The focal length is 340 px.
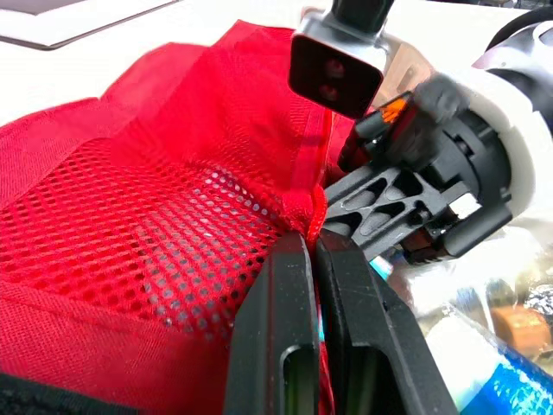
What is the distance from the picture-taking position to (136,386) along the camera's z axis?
83mm

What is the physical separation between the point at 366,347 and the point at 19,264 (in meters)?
0.100

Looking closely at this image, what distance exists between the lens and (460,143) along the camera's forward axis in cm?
11.8

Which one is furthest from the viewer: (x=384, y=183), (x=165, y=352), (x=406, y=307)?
(x=384, y=183)

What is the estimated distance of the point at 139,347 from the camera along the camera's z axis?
86mm

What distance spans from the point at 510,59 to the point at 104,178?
168 mm

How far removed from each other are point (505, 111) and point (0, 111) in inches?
12.07

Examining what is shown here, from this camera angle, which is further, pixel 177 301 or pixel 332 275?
pixel 177 301

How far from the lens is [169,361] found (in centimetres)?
8.6

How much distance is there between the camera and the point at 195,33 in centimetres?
38.2

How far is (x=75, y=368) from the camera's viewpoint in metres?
0.083

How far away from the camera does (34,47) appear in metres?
0.342

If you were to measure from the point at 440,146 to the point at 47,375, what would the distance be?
0.428 ft

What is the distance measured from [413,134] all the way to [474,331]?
0.269ft

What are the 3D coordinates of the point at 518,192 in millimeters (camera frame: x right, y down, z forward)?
(93, -7, 131)

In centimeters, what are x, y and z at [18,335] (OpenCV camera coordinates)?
(-6.6, 3.2, 8.6)

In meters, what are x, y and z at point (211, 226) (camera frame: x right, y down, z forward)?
(-0.023, 0.006, 0.119)

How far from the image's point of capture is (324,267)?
0.074m

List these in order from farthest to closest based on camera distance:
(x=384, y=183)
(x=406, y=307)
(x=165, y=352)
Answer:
(x=384, y=183)
(x=165, y=352)
(x=406, y=307)

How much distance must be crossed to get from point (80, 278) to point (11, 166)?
7.4 cm

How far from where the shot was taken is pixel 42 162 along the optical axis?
0.463 feet

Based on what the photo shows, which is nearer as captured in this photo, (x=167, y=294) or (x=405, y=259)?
(x=167, y=294)

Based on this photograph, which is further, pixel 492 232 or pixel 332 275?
pixel 492 232
